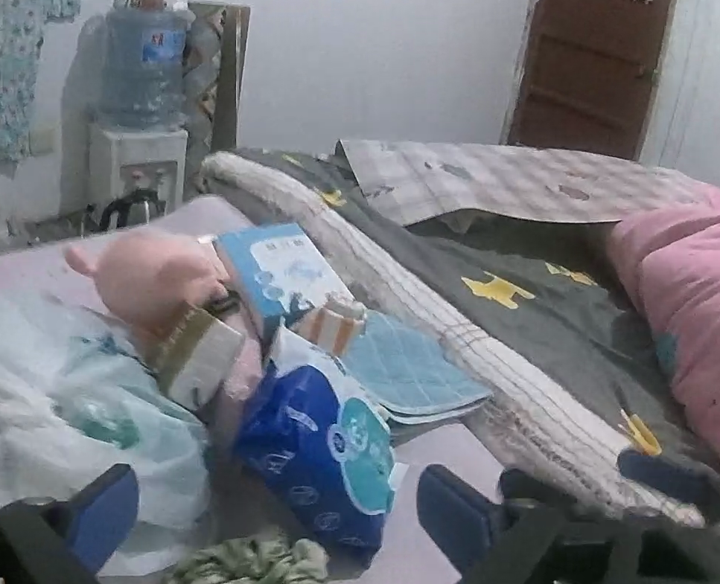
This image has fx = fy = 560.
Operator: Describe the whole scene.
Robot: Dark gripper fingers reach in at the bottom of the view, near a pile of items that includes a pink plush toy, a pale plastic bag and a blue pack. Behind them is a bed with dark grey bedding with yellow shapes, a checked cloth and a pink cover. A water dispenser stands at the back left, and a brown door is at the back right.
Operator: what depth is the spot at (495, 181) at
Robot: 0.805 m.
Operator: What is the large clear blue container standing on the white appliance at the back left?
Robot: It is a large water bottle on a water dispenser.
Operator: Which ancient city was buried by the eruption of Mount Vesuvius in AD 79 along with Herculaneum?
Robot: Pompeii
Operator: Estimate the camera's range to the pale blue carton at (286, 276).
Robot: 0.422 m.
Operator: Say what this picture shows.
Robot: A robot's or hand-held gripper's view of a bedroom, with a pink plush toy, a plastic bag, a blue pack and other small items piled in front of a bed.
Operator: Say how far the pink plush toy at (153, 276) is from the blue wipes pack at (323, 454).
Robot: 0.180 m.
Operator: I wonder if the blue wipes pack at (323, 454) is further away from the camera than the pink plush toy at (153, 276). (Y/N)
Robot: N.
